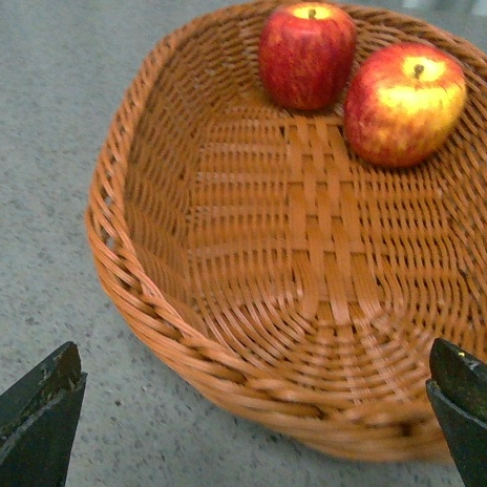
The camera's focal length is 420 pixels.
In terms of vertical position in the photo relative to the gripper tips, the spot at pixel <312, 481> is further down.
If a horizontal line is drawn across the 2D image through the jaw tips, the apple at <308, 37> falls above it.
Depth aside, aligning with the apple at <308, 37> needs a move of 58 mm right and 58 mm up.
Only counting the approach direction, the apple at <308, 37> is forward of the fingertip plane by 237 mm.
